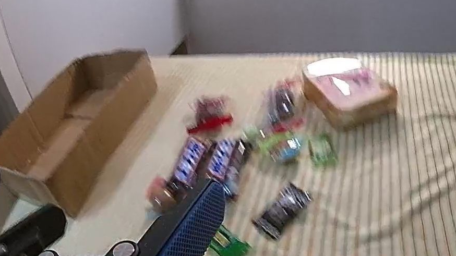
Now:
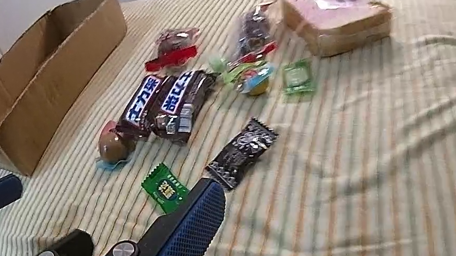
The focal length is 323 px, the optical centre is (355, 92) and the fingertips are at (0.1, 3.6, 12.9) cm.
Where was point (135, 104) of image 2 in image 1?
[183, 165]
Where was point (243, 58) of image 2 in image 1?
[274, 129]
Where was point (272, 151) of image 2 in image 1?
[306, 210]
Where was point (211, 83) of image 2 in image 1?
[247, 150]
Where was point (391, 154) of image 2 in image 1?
[400, 211]
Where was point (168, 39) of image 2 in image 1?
[205, 106]
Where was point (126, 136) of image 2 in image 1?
[176, 192]
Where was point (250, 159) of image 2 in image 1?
[290, 216]
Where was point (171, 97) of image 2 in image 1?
[217, 162]
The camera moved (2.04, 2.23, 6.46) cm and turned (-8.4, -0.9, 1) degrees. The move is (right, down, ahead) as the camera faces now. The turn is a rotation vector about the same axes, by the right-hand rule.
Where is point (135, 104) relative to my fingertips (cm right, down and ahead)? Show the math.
Same point in image 1: (183, 165)
Lens distortion: too large to triangulate
Depth ≈ 22.0 cm
Right of the camera ≈ -18.1 cm
Down from the camera ≈ 1.0 cm
Offset = (right, down, depth) - fingertips = (-18.1, 1.0, 22.0) - (0.1, 3.6, 12.9) = (-18.2, -2.6, 9.1) cm
Between the fingers? no
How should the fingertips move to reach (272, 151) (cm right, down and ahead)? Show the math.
Same point in image 1: (306, 210)
Lens distortion: small
Without the rotation = (306, 210) rotated by (8.4, 0.9, -1) degrees = (315, 159)
Shift in x = 315 - 272 = 43 px
Pixels from centre = 315 - 355 = -40 px
Depth = (focal length * move right - pixels from centre * move ahead) / shift = (323 * 2.04 - (-40) * 6.46) / 43 = (658.92 - (-258.4)) / 43 = 917.32 / 43 = 21.3 cm
Right of the camera ≈ -5.7 cm
Down from the camera ≈ 4.1 cm
Offset = (right, down, depth) - fingertips = (-5.7, 4.1, 21.3) - (0.1, 3.6, 12.9) = (-5.8, 0.5, 8.4) cm
Between the fingers? no
